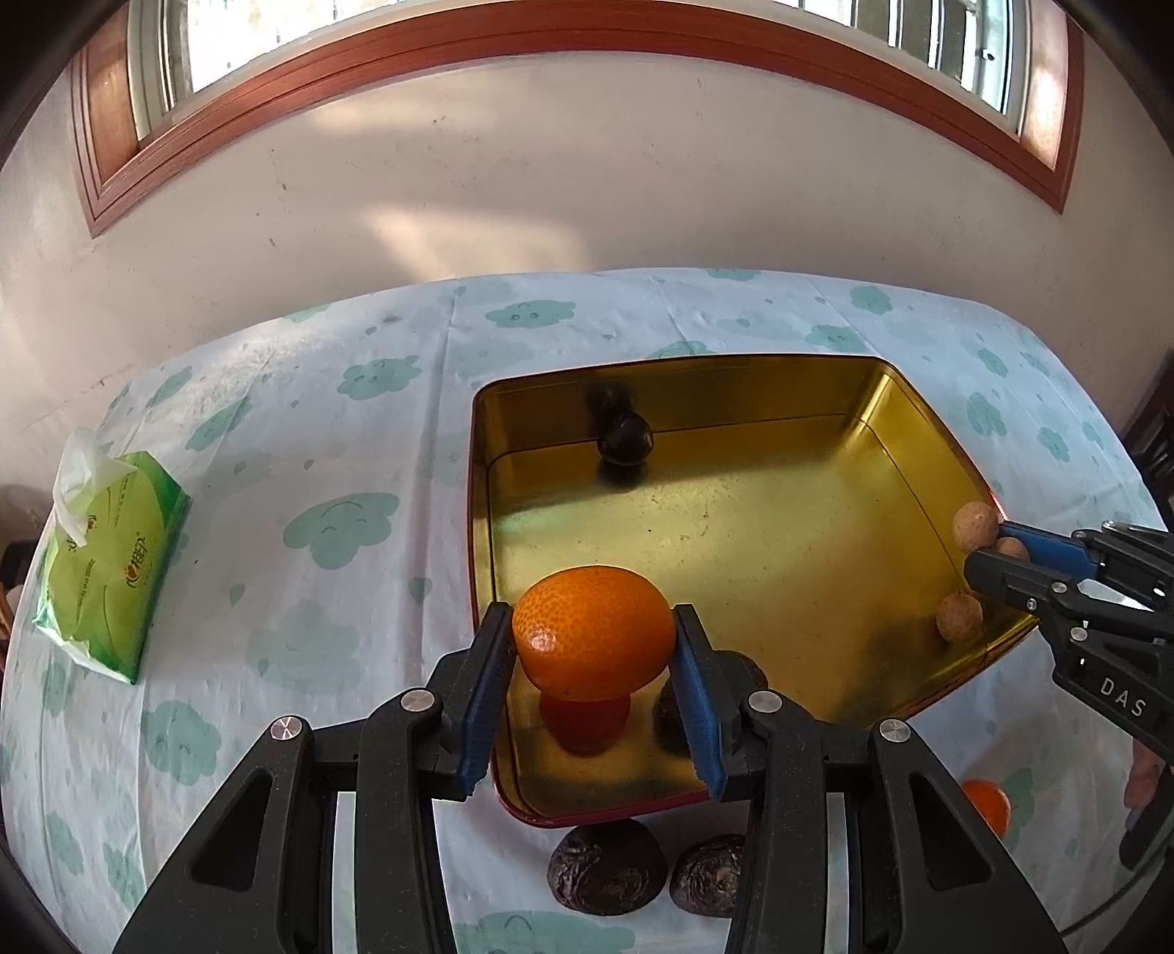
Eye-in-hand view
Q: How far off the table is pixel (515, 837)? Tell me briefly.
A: It's 0 mm up.
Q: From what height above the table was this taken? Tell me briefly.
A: The camera is at 174 mm.
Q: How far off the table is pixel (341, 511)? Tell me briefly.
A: It's 0 mm up.
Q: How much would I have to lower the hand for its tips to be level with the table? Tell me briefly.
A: The drop is 49 mm.
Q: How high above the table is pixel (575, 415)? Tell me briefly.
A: It's 23 mm up.
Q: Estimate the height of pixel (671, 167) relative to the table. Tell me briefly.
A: Its height is 79 mm.
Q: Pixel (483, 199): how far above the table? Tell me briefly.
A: Its height is 48 mm.
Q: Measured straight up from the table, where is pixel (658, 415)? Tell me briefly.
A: Its height is 15 mm.
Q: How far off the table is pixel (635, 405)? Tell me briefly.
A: Its height is 23 mm.
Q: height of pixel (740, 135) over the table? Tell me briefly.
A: It's 128 mm up.
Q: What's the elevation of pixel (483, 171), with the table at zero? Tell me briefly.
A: It's 81 mm up.
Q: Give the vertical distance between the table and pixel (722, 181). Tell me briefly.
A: Its height is 67 mm.
